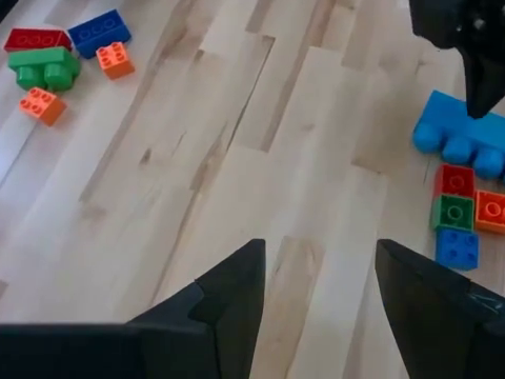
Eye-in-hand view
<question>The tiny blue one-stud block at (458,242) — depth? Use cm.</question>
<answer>30.8 centimeters</answer>
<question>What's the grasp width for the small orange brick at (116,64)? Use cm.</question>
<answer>3.2 centimeters</answer>
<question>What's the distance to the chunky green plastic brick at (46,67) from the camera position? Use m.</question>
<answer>0.384 meters</answer>
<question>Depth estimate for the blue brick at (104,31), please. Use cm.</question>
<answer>41.2 centimeters</answer>
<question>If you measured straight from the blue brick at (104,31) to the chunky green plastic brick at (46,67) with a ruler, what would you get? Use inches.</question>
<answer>3.1 inches</answer>
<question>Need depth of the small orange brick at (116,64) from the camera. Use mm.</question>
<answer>394 millimeters</answer>
